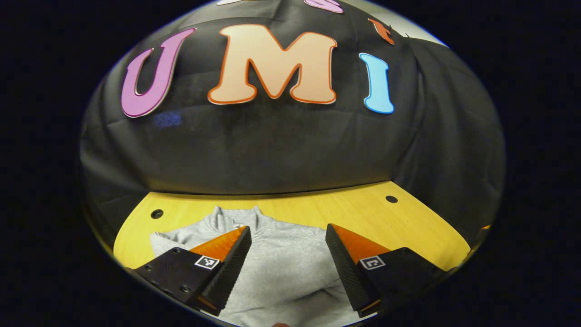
Quick one: depth of the grey garment located at (281, 268)? No need to be exact. -> Roughly 217 mm from the viewpoint.
what is distance of the spot at (401, 173) to the camera
No need to be exact. -> It's about 598 mm away.
Estimate depth: the spot at (332, 140). No need to be exact. -> It's roughly 437 mm from the lens.
Which is nearest the camera out of the spot at (170, 123) and the spot at (370, 81)? -> The spot at (170, 123), by the look of it.
In three-dimensional space, how far apart are the grey garment located at (281, 268) and the spot at (387, 89)? No need to be exact. -> Approximately 741 mm.
